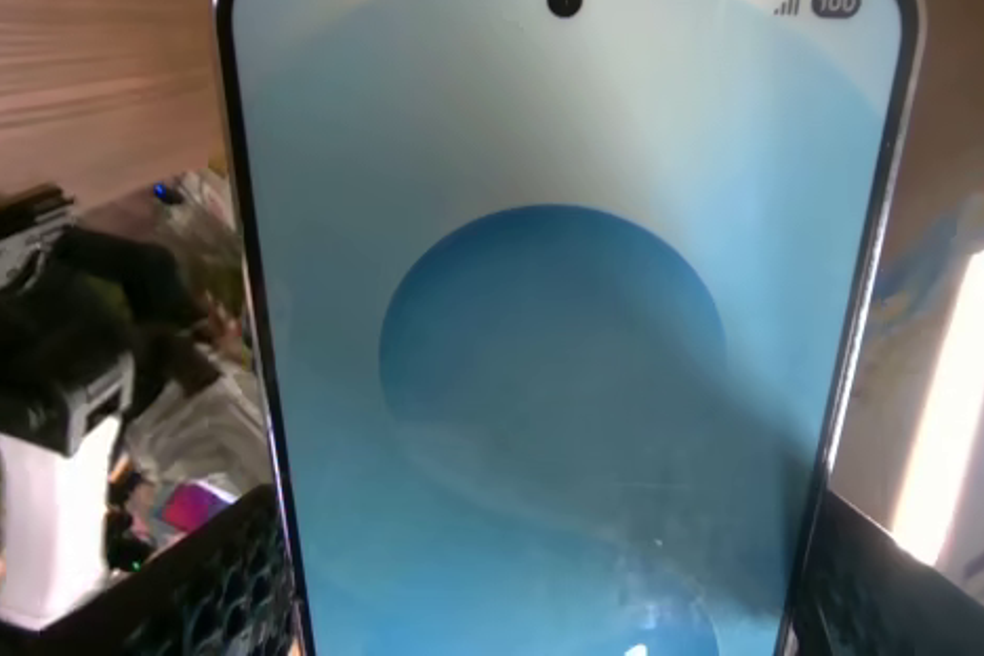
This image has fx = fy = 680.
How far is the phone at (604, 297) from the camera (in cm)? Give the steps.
True size ≈ 7.0 cm
Edges: (251, 297), (865, 297)
Size in the image = 865 - 251 = 614 px
Distance = focal length · true size / size in the image = 680 · 7.0 / 614 = 7.8 cm
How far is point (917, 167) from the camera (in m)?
0.871
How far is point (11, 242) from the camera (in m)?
0.514
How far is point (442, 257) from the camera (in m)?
0.076
